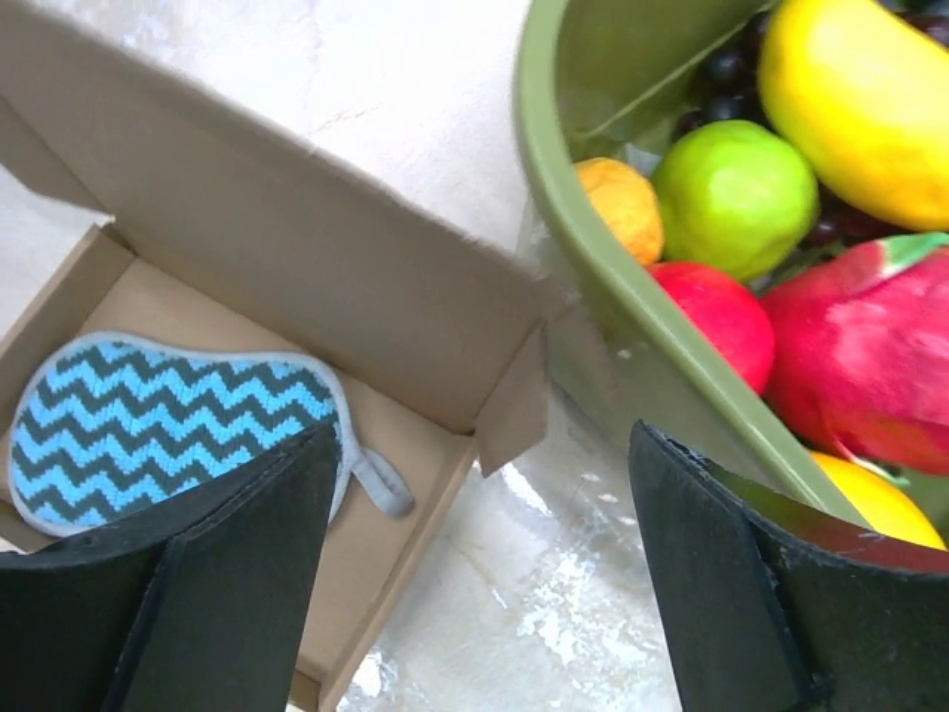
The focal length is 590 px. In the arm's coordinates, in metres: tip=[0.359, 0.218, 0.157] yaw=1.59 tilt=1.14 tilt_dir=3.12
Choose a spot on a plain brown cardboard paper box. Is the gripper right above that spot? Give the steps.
Plain brown cardboard paper box: pixel (248, 244)
Spot straight below the gripper: (460, 472)
Error right in the image: about -0.076 m
Error up in the image: about 0.068 m
Image right, in the arm's axes = (cos(yaw), sin(yaw)) = (cos(1.59), sin(1.59)) = (-0.019, 1.000)
Image up, in the arm's axes = (-sin(yaw), cos(yaw)) = (-1.000, -0.019)
Move = error right * image right + error up * image up = -0.076 * (-0.019, 1.000) + 0.068 * (-1.000, -0.019) = (-0.067, -0.077) m
Target = tip + move = (0.359, 0.218) + (-0.067, -0.077) = (0.292, 0.141) m
Length of the move = sqrt((-0.067)^2 + (-0.077)^2) = 0.102 m
Lined up (within 0.02 m)? 0.102 >= 0.02, so no
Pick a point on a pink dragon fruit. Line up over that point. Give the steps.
Pink dragon fruit: pixel (857, 384)
Spot straight below the gripper: (460, 472)
Error right in the image: about 0.145 m
Error up in the image: about 0.027 m
Image right, in the arm's axes = (cos(yaw), sin(yaw)) = (cos(1.59), sin(1.59)) = (-0.019, 1.000)
Image up, in the arm's axes = (-sin(yaw), cos(yaw)) = (-1.000, -0.019)
Move = error right * image right + error up * image up = 0.145 * (-0.019, 1.000) + 0.027 * (-1.000, -0.019) = (-0.030, 0.144) m
Target = tip + move = (0.359, 0.218) + (-0.030, 0.144) = (0.329, 0.362) m
Length of the move = sqrt((-0.030)^2 + 0.144^2) = 0.147 m
Lined up before the move (within 0.02 m)? 0.147 >= 0.02, so no
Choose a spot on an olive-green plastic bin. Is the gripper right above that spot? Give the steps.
Olive-green plastic bin: pixel (604, 66)
Spot straight below the gripper: (460, 472)
Error right in the image: about 0.048 m
Error up in the image: about 0.143 m
Image right, in the arm's axes = (cos(yaw), sin(yaw)) = (cos(1.59), sin(1.59)) = (-0.019, 1.000)
Image up, in the arm's axes = (-sin(yaw), cos(yaw)) = (-1.000, -0.019)
Move = error right * image right + error up * image up = 0.048 * (-0.019, 1.000) + 0.143 * (-1.000, -0.019) = (-0.144, 0.045) m
Target = tip + move = (0.359, 0.218) + (-0.144, 0.045) = (0.215, 0.263) m
Length of the move = sqrt((-0.144)^2 + 0.045^2) = 0.151 m
Lined up (within 0.02 m)? 0.151 >= 0.02, so no
